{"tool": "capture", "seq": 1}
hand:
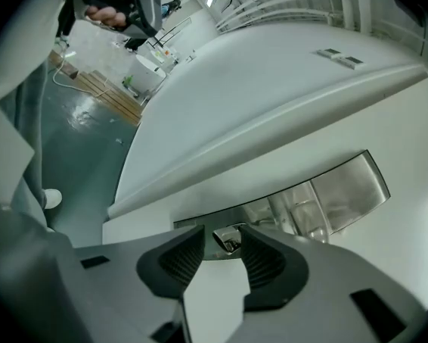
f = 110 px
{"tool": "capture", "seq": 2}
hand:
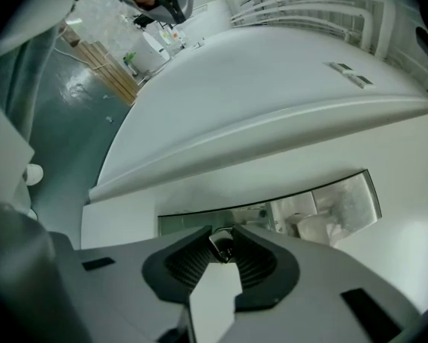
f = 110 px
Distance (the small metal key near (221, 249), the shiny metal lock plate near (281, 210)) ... 8 centimetres
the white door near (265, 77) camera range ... 30 centimetres
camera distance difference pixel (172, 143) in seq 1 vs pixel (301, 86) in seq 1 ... 22 centimetres
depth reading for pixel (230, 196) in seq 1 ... 16 centimetres
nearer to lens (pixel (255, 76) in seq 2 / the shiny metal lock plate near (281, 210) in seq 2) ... the shiny metal lock plate near (281, 210) in seq 2
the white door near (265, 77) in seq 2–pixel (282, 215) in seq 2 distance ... 42 centimetres
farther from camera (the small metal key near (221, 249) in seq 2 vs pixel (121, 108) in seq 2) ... pixel (121, 108) in seq 2
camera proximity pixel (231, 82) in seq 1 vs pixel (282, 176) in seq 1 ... pixel (282, 176) in seq 1
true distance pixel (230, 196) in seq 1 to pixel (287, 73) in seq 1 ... 42 centimetres
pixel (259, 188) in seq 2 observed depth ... 13 centimetres
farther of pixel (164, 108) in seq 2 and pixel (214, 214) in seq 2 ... pixel (164, 108) in seq 2
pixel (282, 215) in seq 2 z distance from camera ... 11 centimetres
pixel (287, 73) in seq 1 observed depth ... 25 centimetres
